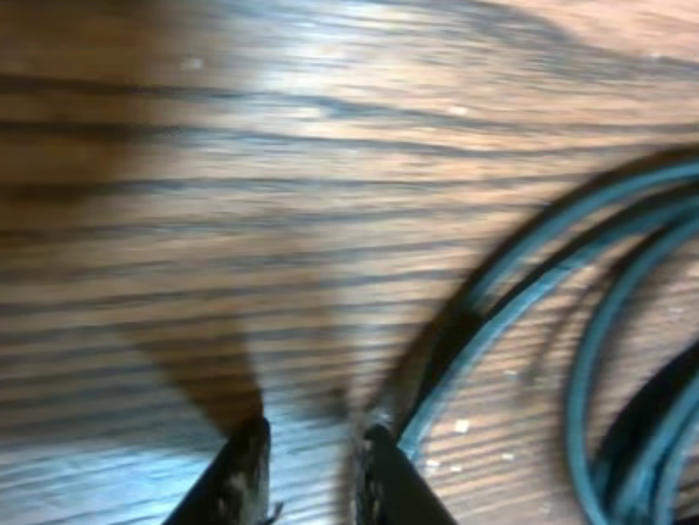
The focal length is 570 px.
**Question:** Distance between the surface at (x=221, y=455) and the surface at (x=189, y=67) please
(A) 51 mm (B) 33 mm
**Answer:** (A)

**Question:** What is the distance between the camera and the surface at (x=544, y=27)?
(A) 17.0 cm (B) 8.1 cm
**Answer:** (B)

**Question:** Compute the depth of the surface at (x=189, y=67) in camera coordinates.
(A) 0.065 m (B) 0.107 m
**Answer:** (A)

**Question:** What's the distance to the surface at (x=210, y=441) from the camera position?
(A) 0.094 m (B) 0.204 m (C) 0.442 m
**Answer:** (A)

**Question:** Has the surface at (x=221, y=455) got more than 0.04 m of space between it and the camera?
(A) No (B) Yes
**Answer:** (B)

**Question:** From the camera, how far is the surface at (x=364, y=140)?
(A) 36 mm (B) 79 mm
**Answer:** (B)

